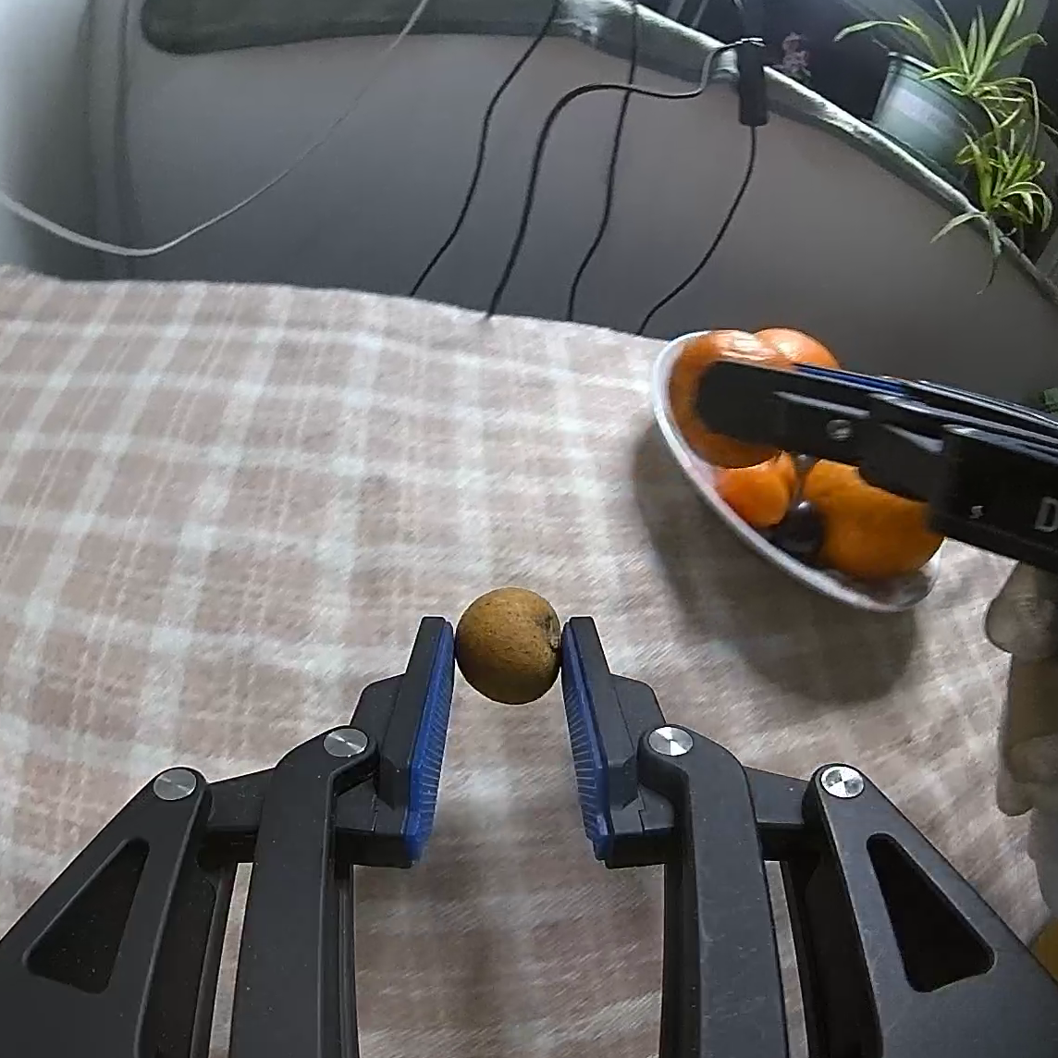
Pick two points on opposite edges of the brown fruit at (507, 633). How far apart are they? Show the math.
Real size ≈ 2.6 cm
Edges: (503, 703), (511, 585)
Size in the image = sqrt((511 - 503)^2 + (703 - 585)^2) = 118 px
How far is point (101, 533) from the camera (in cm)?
16.0
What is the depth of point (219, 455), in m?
0.196
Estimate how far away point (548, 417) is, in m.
0.261
